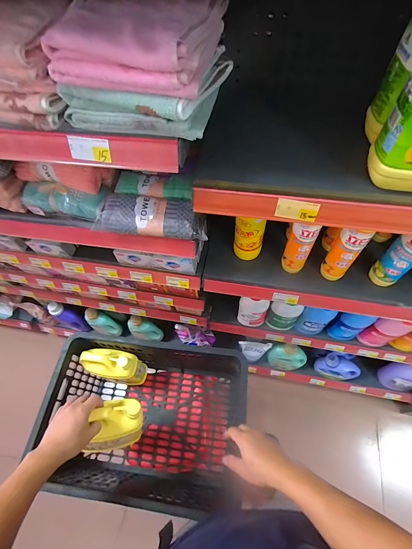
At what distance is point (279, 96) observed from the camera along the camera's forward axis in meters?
0.532

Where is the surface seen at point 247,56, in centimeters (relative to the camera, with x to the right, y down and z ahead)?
(7.5, -39.6, 49.3)

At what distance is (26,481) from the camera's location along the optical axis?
0.396 metres

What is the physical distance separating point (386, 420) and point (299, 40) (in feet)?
4.766

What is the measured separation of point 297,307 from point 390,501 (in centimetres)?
193.7

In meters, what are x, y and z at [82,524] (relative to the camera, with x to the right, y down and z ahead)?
(-0.709, 1.430, 1.555)

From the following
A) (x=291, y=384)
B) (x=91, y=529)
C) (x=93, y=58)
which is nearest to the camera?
(x=93, y=58)

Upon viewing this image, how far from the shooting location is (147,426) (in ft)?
2.850

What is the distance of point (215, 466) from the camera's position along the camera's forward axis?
2.650 feet

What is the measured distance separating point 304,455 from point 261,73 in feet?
4.994

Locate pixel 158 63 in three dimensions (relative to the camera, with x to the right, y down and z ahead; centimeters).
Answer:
(-4.9, -21.4, 27.6)

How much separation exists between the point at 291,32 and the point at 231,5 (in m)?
0.110

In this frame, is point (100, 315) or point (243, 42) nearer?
point (243, 42)

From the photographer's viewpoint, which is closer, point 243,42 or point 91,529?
point 243,42

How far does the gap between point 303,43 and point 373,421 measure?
4.711ft

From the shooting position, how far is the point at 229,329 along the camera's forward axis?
998mm

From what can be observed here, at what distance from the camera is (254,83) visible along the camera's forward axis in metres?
0.521

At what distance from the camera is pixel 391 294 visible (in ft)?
2.184

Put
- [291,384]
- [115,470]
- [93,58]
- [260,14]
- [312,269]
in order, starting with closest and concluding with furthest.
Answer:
[93,58] < [260,14] < [312,269] < [115,470] < [291,384]

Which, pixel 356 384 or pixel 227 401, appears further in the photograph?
pixel 356 384

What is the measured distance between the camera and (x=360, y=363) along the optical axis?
1095 millimetres

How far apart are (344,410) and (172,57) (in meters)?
1.476

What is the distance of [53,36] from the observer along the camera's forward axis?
0.278m
